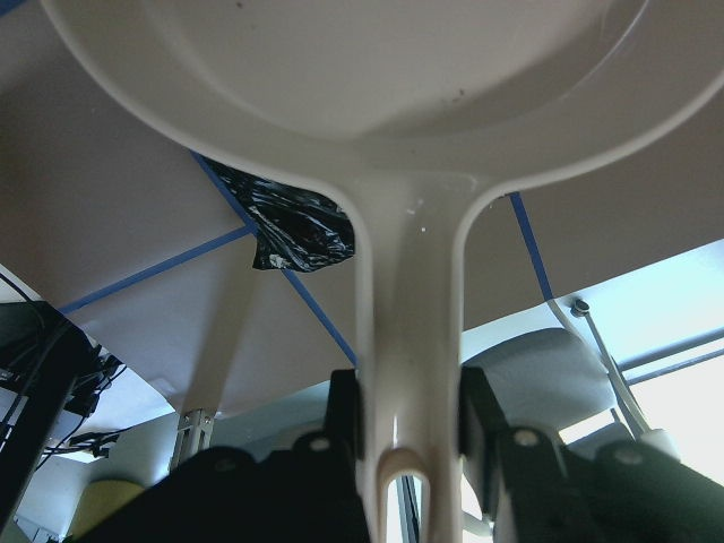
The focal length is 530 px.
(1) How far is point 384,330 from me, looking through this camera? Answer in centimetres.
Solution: 15.1 cm
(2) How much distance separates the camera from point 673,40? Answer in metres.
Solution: 0.173 m
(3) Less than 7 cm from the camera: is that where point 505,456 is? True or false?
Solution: False
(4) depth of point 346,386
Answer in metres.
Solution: 0.143 m
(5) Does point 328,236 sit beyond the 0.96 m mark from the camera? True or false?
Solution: False
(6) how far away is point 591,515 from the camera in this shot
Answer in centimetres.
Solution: 8.0 cm
